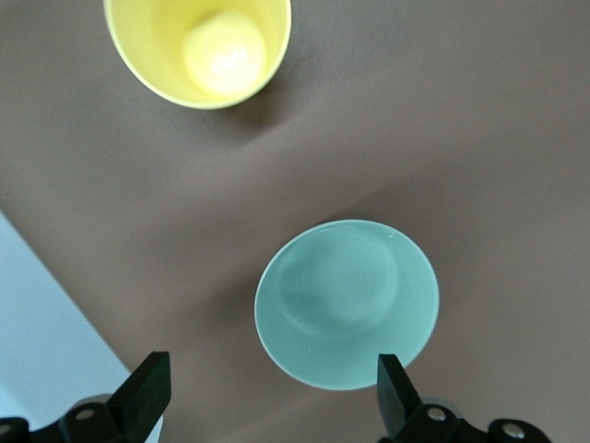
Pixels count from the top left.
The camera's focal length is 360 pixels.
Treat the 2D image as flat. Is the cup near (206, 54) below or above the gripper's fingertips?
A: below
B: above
B: above
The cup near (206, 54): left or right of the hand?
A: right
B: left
B: left
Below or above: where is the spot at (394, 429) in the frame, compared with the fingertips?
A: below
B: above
A: below
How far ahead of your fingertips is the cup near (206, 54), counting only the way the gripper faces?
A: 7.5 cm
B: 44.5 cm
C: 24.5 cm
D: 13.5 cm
A: 7.5 cm
